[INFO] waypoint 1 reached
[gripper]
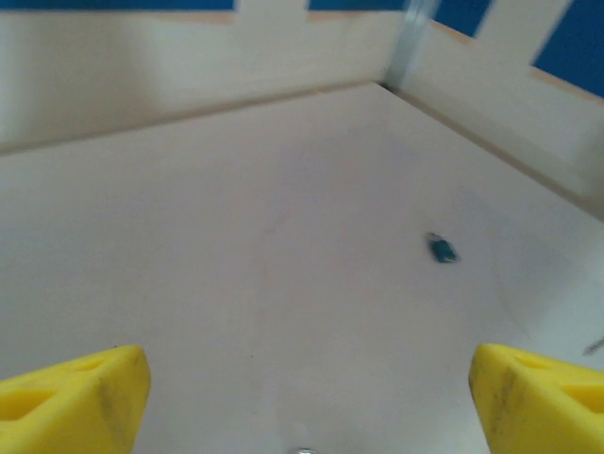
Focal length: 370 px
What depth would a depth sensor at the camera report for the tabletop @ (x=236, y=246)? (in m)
0.365 m
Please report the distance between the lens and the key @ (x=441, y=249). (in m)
0.410 m
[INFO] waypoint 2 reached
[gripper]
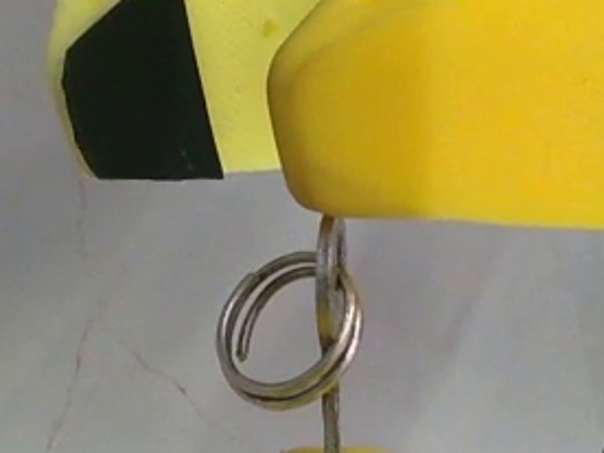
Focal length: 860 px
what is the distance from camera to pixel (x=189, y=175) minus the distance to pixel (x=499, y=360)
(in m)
-0.258 m
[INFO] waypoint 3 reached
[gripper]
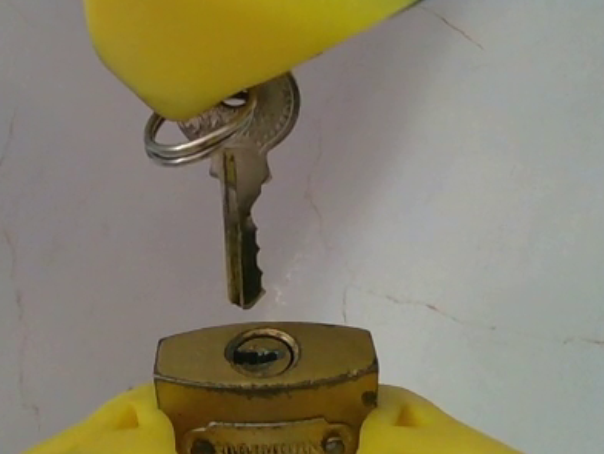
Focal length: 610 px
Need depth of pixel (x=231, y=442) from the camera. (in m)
0.076 m
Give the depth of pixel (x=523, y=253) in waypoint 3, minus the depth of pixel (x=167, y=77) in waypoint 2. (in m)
0.133 m
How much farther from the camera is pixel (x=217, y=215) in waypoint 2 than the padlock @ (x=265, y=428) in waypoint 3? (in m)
0.203 m
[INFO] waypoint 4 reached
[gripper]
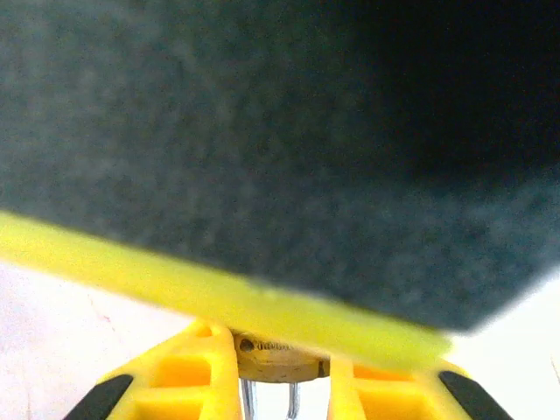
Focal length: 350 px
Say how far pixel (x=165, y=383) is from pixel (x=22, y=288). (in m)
0.301 m
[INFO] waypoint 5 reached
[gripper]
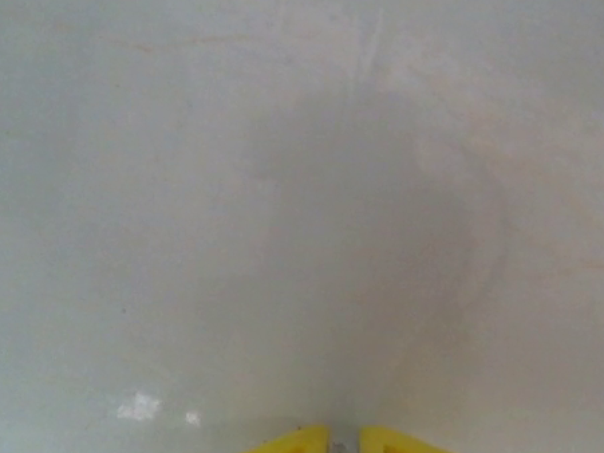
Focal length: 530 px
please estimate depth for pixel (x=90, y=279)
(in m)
0.096 m
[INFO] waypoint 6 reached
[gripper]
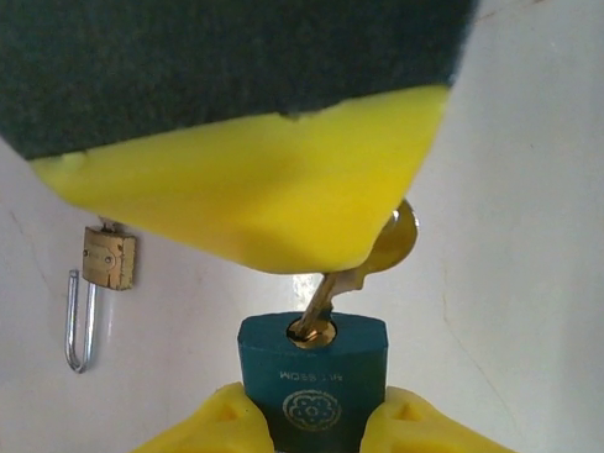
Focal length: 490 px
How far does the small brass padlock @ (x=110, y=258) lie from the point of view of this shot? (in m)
0.226 m
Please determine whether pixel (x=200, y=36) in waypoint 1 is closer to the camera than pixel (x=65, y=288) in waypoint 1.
No
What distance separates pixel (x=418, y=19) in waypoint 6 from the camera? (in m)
0.032 m
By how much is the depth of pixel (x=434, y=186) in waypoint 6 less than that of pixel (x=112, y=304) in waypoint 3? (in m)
0.127 m
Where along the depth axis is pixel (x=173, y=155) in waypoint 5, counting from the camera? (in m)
0.093 m
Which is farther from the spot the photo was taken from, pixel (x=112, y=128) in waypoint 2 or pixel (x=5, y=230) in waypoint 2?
Pixel (x=5, y=230) in waypoint 2
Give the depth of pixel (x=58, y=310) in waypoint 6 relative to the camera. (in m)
0.267 m
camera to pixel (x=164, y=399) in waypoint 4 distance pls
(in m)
0.056 m
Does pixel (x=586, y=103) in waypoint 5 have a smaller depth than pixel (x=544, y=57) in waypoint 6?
Yes
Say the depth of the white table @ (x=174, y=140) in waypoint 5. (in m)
0.092 m
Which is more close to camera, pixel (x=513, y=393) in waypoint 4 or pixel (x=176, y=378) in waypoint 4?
Pixel (x=176, y=378) in waypoint 4
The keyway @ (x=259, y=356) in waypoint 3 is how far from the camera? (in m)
0.089 m
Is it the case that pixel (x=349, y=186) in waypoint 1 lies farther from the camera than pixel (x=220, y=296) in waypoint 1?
Yes
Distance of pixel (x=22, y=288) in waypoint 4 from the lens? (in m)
0.289 m
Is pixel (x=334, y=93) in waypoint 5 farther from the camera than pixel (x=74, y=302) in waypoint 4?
No
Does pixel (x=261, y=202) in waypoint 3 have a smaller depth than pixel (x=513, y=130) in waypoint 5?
No
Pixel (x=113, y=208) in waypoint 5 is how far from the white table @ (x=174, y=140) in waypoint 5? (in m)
0.016 m
